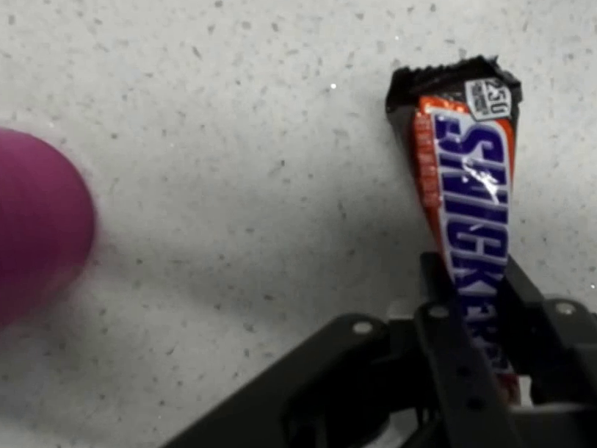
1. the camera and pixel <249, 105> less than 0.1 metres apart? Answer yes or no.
No
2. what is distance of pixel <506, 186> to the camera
137 millimetres
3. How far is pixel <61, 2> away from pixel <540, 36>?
146 millimetres
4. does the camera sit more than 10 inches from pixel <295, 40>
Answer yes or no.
No
